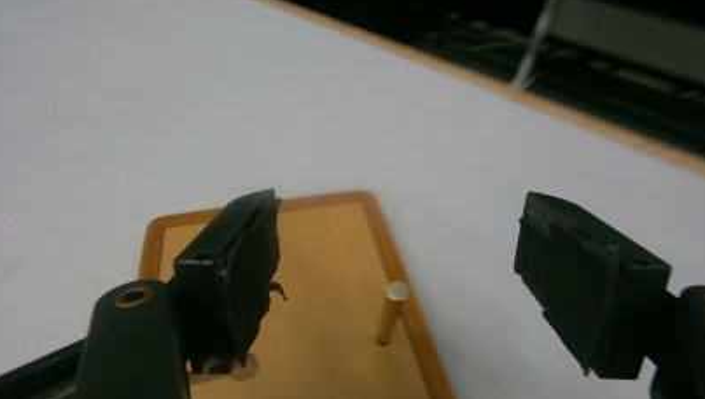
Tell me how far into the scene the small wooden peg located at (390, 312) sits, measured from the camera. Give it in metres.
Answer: Approximately 0.139 metres.
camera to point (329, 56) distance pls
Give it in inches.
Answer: About 14.8 inches.
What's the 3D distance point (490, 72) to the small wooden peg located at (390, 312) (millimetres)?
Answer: Around 1788 millimetres, point to point.
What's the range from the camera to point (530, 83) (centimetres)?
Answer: About 159.4 centimetres from the camera.
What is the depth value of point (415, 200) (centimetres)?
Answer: Maybe 24.8 centimetres.
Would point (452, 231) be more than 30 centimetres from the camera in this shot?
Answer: no
